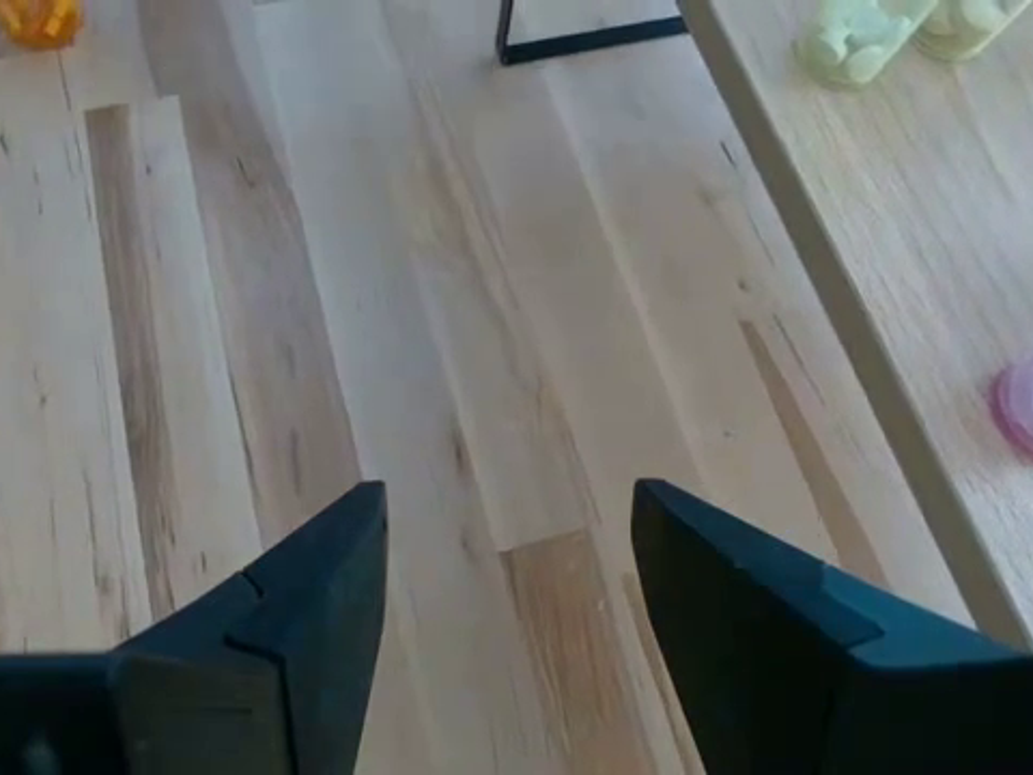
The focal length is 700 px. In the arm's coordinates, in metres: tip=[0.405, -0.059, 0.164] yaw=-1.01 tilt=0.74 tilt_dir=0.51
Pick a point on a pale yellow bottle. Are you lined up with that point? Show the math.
Pale yellow bottle: at (859, 31)
Where the gripper would land, going straight down: (464, 603)
Offset right in the picture ≈ 0.091 m
Offset up in the picture ≈ 0.125 m
Picture right, in the arm's axes = (cos(yaw), sin(yaw)) = (cos(-1.01), sin(-1.01)) = (0.532, -0.847)
Picture up, in the arm's axes = (-sin(yaw), cos(yaw)) = (0.847, 0.532)
Move = offset right × picture right + offset up × picture up = 0.091 × (0.532, -0.847) + 0.125 × (0.847, 0.532) = (0.154, -0.011) m
Target = tip + move = (0.405, -0.059) + (0.154, -0.011) = (0.559, -0.070) m
Length of the move = √(0.154² + (-0.011)²) = 0.154 m
Lined up (within 0.02 m)? 0.154 ≥ 0.02, so no
